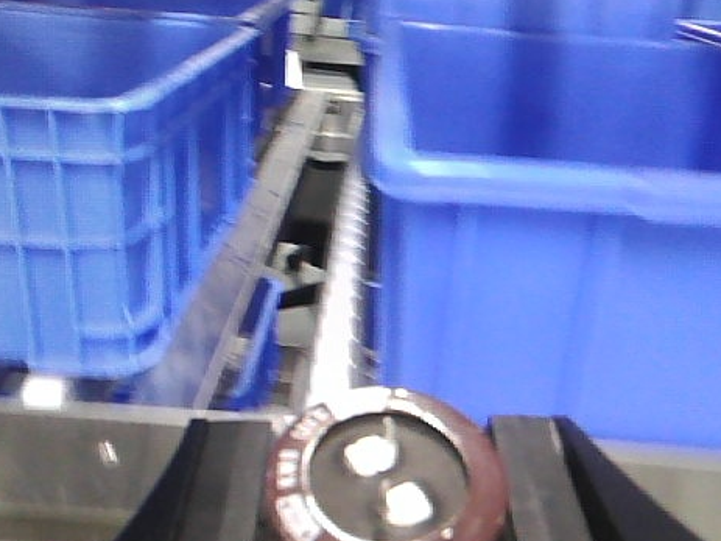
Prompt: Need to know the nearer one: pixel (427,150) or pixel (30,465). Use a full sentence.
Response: Of pixel (427,150) and pixel (30,465), the lower depth value goes to pixel (30,465).

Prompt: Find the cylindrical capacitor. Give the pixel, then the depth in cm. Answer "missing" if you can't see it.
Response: (386,501), 9.0 cm

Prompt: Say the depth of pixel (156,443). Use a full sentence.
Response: The z-distance from the camera to pixel (156,443) is 40.0 cm.

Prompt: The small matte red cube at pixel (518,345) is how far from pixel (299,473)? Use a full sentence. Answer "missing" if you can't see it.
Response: missing

